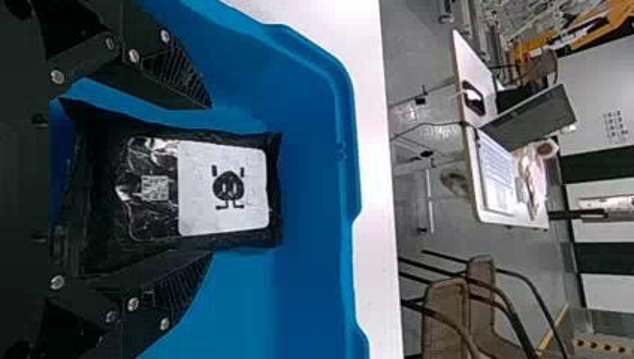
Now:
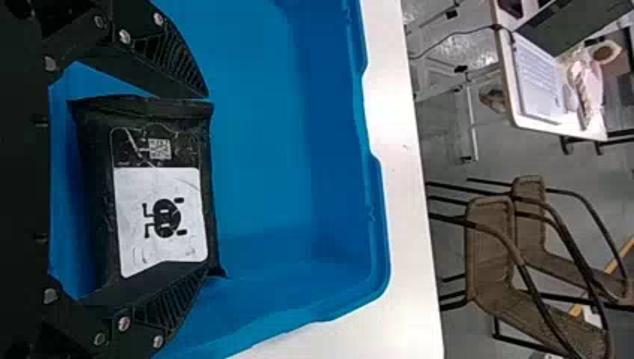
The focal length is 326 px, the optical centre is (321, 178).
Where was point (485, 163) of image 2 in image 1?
[439, 236]
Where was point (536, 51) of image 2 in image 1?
[496, 147]
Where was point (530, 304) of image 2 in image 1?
out of view
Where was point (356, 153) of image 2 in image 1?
[338, 324]
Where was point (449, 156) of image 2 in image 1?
[406, 226]
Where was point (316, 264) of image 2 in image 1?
out of view
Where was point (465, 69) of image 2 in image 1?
[431, 155]
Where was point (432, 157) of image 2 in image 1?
hidden
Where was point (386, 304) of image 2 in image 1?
out of view
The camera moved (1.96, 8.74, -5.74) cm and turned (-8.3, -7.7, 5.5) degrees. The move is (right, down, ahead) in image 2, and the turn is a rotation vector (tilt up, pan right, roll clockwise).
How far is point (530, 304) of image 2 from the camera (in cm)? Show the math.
In image 1: out of view, so can't triangulate
Depth by eye ≈ 129.2 cm
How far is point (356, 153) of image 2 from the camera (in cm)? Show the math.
In image 1: (338, 324)
Lens distortion: small
Without the rotation = (338, 324) rotated by (8.3, 7.7, -5.5) degrees = (392, 268)
Disparity in y = 268 − 153 = 115 px
Pixels from centre = 268 − 178 = 90 px
Depth = (focal length × move down − pixels from centre × move ahead) / disparity = (326 × 8.74 − 90 × (-5.74)) / 115 = (2849.24 − (-516.6)) / 115 = 3365.84 / 115 = 29.3 cm
